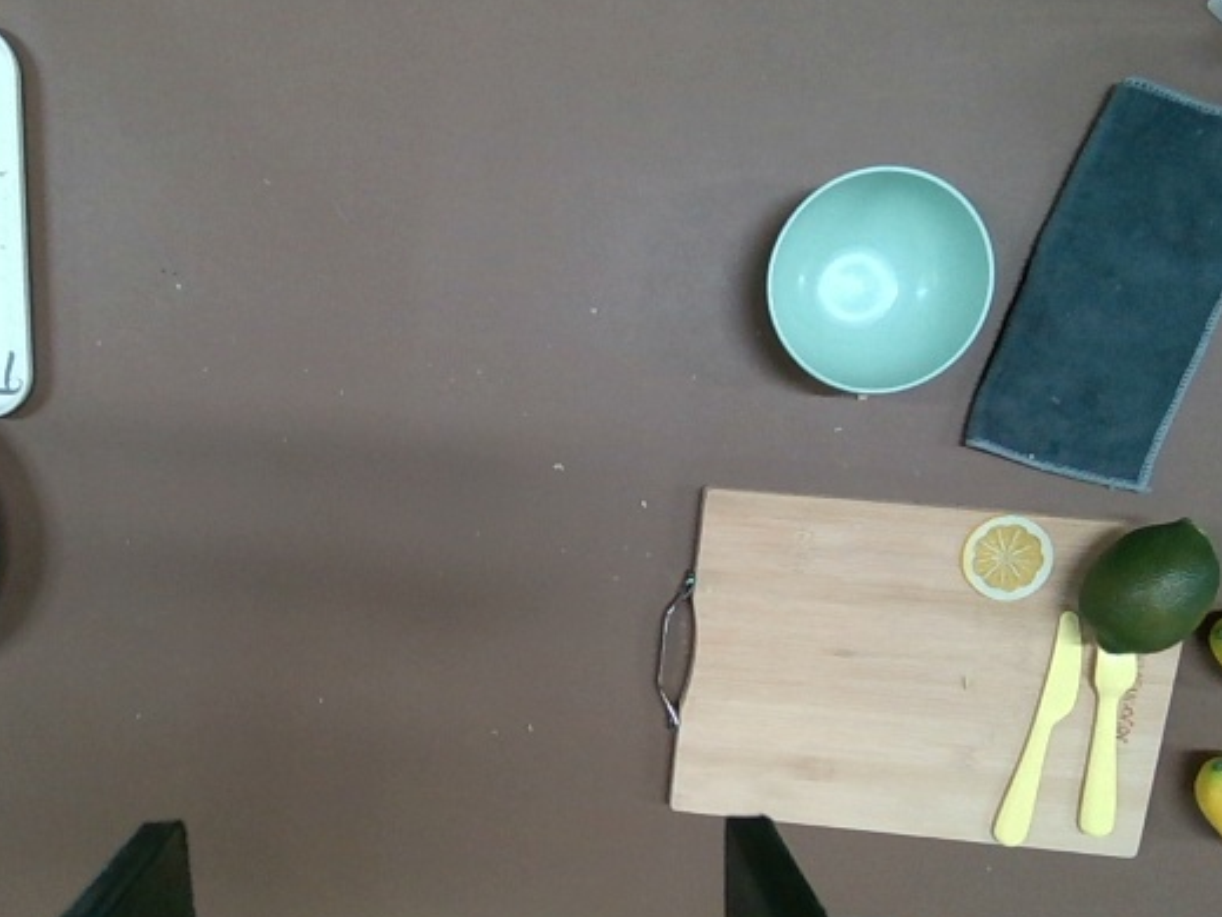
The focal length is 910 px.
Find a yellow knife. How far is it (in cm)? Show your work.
Location: (1065, 668)
Edges: (1008, 845), (1079, 624)
Size in the image = √((1079 - 1008)² + (845 - 624)²) = 232 px
True size ≈ 16.5 cm
Depth = focal length · true size / size in the image = 910 · 16.5 / 232 = 64.7 cm
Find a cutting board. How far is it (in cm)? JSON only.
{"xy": [861, 692], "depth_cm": 62.6}
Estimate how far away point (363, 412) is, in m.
0.63
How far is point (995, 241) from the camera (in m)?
0.58
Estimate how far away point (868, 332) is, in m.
0.58
